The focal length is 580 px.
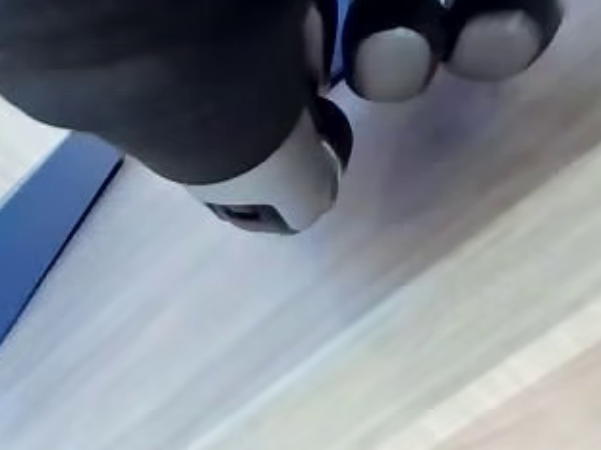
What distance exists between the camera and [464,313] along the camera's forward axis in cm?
9.8

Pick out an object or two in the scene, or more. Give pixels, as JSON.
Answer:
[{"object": "blue folder", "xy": [10, 250]}]

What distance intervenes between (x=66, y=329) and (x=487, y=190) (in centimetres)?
16.4

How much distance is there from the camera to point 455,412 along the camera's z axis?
0.350 ft

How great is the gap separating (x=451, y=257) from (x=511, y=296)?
0.011m

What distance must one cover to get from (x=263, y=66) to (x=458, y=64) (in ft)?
0.182

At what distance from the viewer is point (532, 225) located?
0.300ft

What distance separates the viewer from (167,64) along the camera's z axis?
6.3 centimetres

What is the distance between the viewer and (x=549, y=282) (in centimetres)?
9.3

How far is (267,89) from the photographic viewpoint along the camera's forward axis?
74 millimetres

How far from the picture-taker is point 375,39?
0.099m

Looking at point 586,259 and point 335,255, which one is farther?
point 335,255

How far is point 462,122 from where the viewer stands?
0.120 metres

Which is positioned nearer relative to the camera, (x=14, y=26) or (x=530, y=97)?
(x=14, y=26)

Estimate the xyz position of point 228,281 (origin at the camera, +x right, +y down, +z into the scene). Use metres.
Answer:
(-0.018, 0.014, 0.151)

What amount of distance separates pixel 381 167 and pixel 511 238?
4.4 centimetres

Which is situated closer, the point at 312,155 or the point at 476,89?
the point at 312,155

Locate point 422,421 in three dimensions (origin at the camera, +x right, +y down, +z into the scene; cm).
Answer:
(2.2, 3.5, 10.9)
